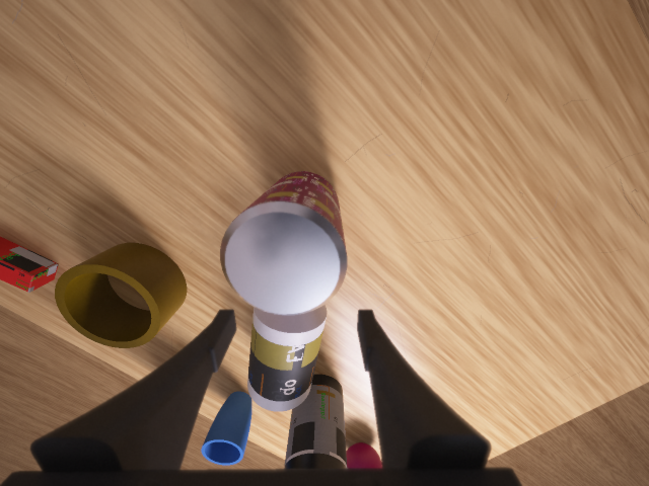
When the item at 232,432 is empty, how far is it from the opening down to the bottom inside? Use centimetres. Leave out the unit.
6.0
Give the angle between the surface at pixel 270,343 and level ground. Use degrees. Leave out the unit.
20
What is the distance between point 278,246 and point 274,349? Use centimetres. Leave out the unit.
13.4
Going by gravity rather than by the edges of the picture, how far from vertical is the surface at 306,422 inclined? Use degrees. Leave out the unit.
0
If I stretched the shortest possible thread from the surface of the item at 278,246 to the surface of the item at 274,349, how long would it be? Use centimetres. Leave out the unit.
1.3
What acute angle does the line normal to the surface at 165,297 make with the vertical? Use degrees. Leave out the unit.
90
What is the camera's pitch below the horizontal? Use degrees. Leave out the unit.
67
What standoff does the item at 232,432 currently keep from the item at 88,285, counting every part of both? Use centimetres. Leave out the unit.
13.1
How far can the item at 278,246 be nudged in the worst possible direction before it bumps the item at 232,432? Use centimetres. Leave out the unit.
22.7
